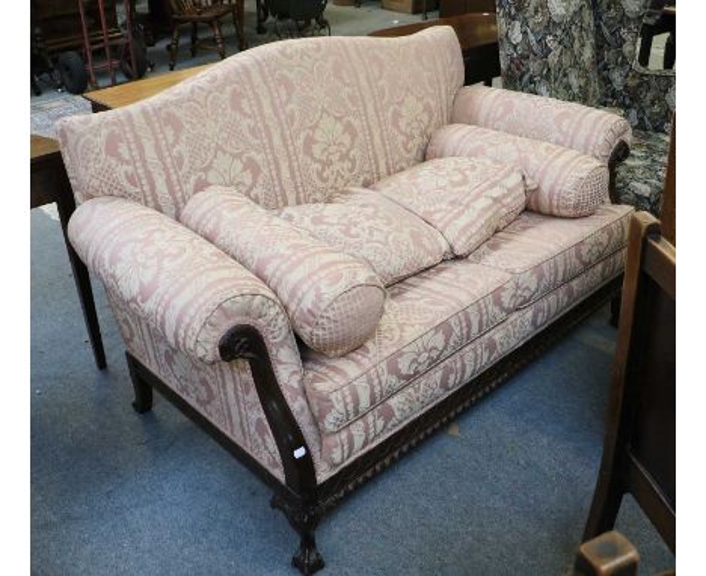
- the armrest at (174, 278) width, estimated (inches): 10
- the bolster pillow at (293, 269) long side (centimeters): 58
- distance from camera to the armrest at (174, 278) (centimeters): 289
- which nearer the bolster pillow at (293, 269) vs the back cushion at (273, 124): bolster pillow
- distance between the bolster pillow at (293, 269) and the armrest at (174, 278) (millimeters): 311
